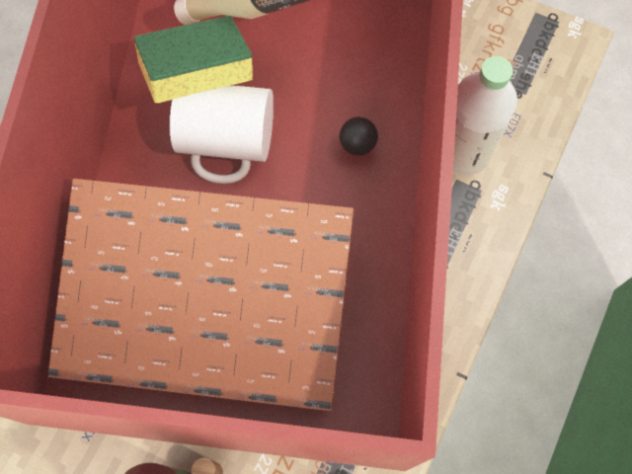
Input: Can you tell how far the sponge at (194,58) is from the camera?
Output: Estimated at 77.5 cm.
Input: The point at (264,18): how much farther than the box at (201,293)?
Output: Looks like 21.5 cm.
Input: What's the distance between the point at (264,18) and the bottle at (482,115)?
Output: Somewhere around 34.6 cm.
